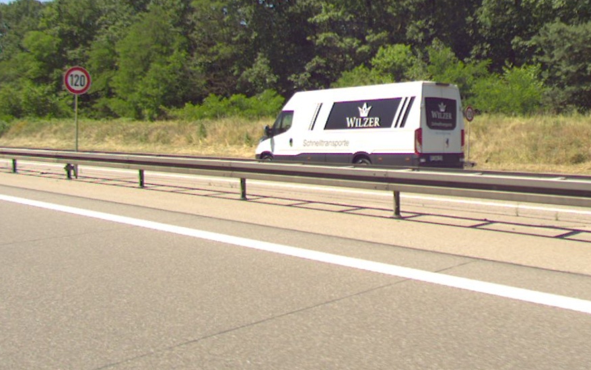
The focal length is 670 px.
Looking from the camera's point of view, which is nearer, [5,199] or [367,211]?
[367,211]

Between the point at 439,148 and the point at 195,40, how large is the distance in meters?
60.2

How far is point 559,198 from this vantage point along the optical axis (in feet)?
25.6

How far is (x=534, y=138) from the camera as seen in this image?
15.1 meters

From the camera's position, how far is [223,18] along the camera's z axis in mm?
67823

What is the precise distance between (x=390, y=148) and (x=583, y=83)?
82.1ft

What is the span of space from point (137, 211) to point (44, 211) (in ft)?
5.23

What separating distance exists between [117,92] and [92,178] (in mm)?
64570

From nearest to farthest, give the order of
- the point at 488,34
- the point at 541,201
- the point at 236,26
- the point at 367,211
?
the point at 541,201
the point at 367,211
the point at 488,34
the point at 236,26

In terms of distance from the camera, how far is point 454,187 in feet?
29.8

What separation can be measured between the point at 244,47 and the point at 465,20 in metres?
34.7

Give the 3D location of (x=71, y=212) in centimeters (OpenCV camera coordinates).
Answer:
(-370, 42, 1208)

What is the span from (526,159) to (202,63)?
57.3 m

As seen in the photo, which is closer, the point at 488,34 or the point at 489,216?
the point at 489,216

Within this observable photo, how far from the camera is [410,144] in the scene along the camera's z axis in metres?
16.4

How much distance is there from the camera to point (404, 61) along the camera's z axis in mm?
42073

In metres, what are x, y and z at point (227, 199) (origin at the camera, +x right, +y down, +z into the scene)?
(-1.32, 0.26, 13.93)

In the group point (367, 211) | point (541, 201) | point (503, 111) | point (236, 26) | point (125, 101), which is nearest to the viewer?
point (541, 201)

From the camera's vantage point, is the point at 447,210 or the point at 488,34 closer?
the point at 447,210

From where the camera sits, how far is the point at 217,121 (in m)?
53.6

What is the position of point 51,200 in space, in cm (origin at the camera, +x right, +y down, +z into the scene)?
(-474, 25, 1421)

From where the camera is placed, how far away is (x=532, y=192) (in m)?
8.16

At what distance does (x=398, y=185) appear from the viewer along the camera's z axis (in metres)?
9.78
